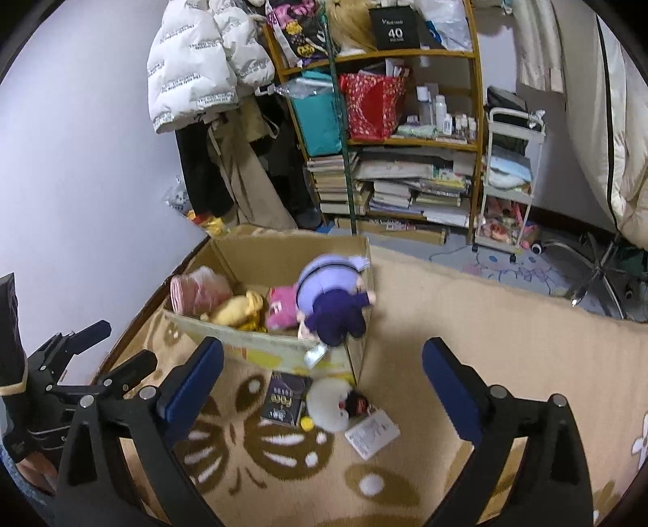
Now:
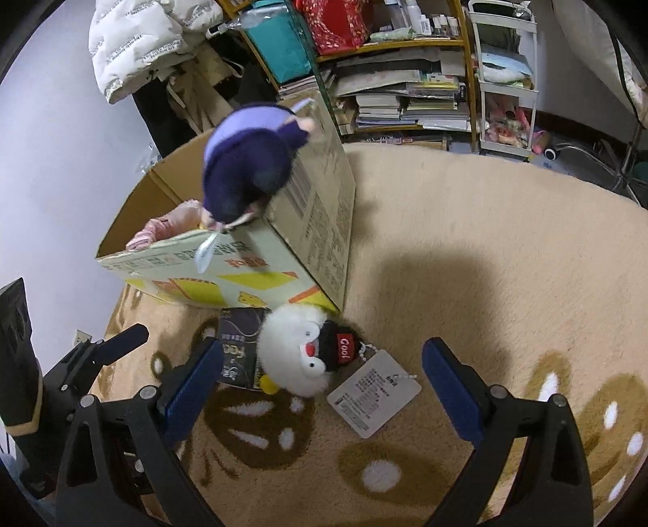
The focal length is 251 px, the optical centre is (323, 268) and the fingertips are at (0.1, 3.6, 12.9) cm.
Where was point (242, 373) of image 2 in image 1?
[289, 416]
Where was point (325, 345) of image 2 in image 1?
[349, 404]
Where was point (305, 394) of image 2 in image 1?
[332, 431]
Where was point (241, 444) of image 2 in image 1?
[272, 463]
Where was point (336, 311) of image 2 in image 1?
[354, 384]
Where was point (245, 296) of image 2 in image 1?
[297, 367]
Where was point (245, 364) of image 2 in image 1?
[292, 411]
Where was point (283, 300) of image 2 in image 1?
[324, 374]
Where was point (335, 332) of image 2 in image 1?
[355, 396]
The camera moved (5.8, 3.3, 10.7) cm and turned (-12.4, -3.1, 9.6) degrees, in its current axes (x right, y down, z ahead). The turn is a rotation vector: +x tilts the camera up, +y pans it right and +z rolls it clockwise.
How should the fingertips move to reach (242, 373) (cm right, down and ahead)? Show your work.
Match in image 1: (289, 416)
Lens distortion: too large to triangulate
Depth ≈ 16.7 cm
Right of the camera ≈ -6.0 cm
Down from the camera ≈ 7.7 cm
From the fingertips = (right, down, depth) − fingertips = (-6.0, 7.7, 16.7) − (0.1, 3.6, 12.9) = (-6.1, 4.1, 3.8) cm
Would closing now pinch that exact spot? no
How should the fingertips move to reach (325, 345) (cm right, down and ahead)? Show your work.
Match in image 1: (349, 404)
Lens distortion: too large to triangulate
Depth ≈ 14.7 cm
Right of the camera = (x − centre x) × depth ÷ focal length = (325 − 323) × 14.7 ÷ 251 = 0.1 cm
Down from the camera = (y − centre y) × depth ÷ focal length = (345 − 268) × 14.7 ÷ 251 = 4.5 cm
From the fingertips = (right, down, depth) − fingertips = (0.1, 4.5, 14.7) − (0.1, 3.6, 12.9) = (0.0, 0.9, 1.8) cm
Would closing now pinch that exact spot? maybe
